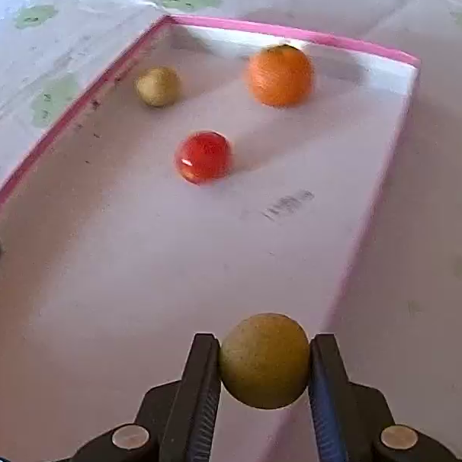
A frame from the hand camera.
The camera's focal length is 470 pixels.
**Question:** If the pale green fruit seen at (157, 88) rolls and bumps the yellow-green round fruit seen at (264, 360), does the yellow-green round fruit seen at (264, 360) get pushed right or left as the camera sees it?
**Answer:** Right.

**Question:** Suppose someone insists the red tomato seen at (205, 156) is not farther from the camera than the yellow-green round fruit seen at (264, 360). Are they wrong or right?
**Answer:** Wrong.

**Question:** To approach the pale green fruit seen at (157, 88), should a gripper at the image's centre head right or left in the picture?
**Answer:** Left.

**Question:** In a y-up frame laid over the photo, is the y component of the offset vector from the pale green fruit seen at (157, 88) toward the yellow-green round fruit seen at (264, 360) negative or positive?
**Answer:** Negative.

